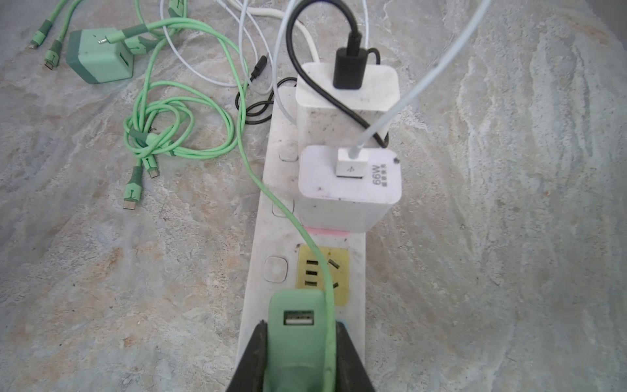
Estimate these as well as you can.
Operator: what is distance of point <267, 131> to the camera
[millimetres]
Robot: 214 millimeters.
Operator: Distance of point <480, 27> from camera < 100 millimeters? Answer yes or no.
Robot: No
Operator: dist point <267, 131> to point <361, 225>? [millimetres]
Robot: 132 millimeters or so.
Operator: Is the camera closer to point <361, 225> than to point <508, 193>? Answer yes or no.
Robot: Yes
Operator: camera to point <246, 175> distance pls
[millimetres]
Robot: Close to 201 millimeters.
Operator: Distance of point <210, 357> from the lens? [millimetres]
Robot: 159 millimeters.
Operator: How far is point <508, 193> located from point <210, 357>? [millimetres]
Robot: roughly 276 millimeters
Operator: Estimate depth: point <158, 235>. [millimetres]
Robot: 185 millimeters, roughly.
